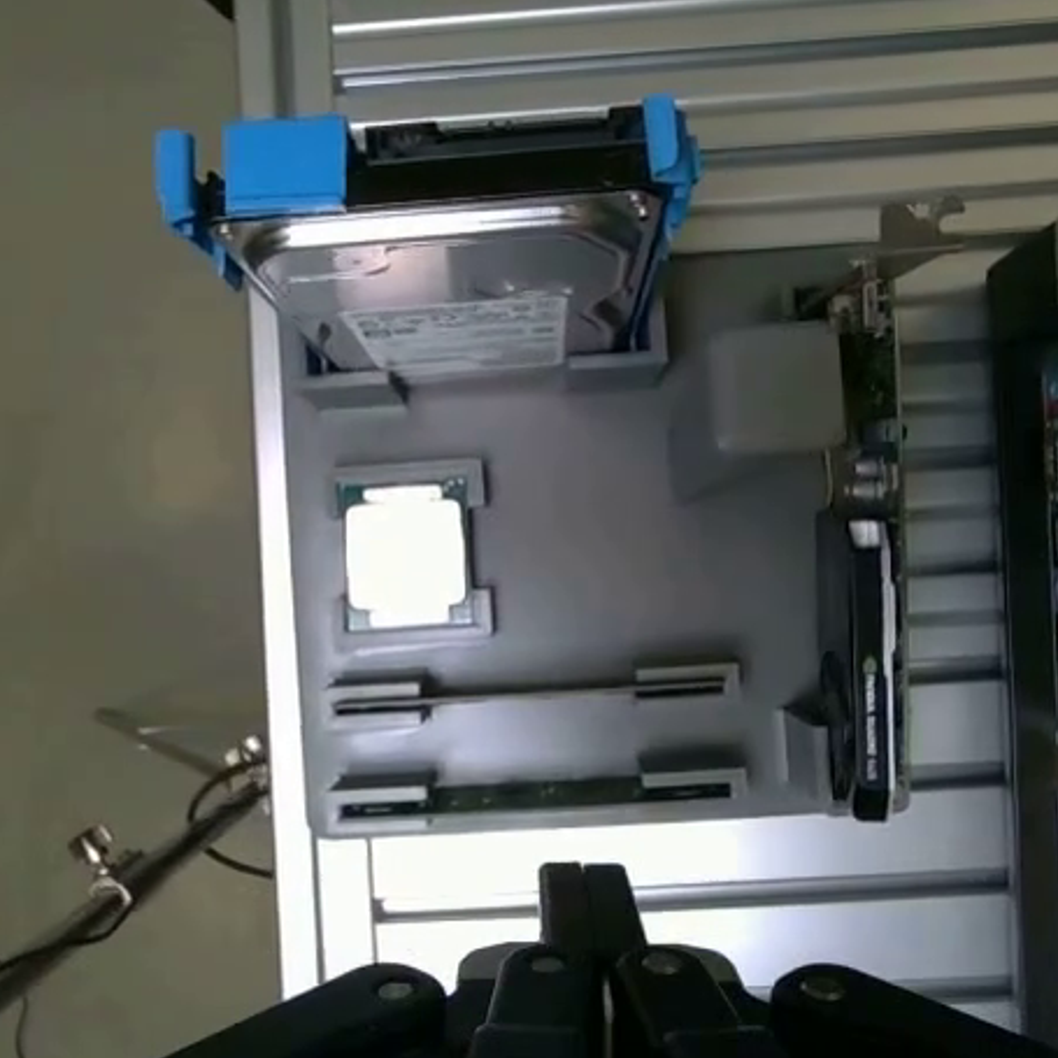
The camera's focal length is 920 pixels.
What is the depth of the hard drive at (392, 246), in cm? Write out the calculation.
True span ≈ 11.0 cm
Opposite edges: (213, 257), (672, 231)
Apparent span = sqrt((672 - 213)^2 + (257 - 231)^2) = 460 px
Distance from the camera = focal length * true span / apparent span = 920 * 11.0 / 460 = 22.0 cm
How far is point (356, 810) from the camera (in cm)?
32.2
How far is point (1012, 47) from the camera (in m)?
0.344
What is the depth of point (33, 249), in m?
1.258
